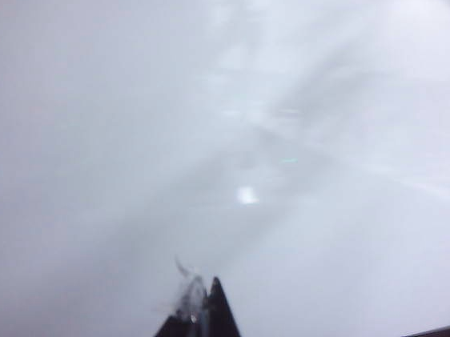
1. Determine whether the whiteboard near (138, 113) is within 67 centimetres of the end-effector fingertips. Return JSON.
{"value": true}
